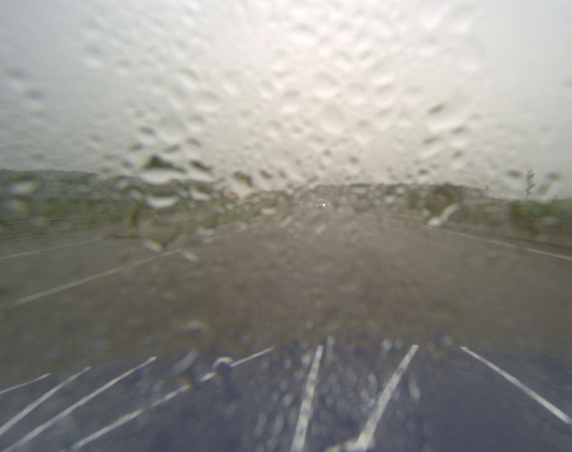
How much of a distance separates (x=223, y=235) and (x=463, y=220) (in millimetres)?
12903

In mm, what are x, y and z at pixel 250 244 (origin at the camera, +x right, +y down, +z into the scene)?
(-1390, 750, 12243)

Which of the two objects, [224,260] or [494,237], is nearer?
[224,260]

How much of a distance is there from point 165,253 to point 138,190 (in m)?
36.2

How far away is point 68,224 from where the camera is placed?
2284 cm

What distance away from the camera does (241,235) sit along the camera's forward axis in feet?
52.7

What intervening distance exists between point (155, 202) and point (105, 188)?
12.0 meters

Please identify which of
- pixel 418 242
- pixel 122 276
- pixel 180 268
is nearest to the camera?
pixel 122 276

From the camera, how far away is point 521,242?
893 centimetres

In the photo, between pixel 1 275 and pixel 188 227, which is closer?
pixel 1 275

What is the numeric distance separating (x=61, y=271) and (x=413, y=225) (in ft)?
55.1

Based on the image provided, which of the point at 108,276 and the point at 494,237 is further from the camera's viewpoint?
the point at 494,237

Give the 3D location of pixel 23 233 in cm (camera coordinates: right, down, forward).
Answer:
(-1544, 35, 1905)

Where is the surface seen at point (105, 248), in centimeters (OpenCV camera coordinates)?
(-738, 88, 1289)

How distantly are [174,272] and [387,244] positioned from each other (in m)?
7.23

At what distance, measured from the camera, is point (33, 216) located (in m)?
24.3

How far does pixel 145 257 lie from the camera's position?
1005 centimetres

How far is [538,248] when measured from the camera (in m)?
8.01

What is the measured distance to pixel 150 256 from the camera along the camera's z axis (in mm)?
10471

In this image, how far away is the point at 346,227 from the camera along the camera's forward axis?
1732cm

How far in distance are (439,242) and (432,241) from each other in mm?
286

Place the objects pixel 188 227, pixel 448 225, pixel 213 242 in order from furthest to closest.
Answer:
1. pixel 188 227
2. pixel 448 225
3. pixel 213 242

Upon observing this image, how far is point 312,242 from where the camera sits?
1169 cm
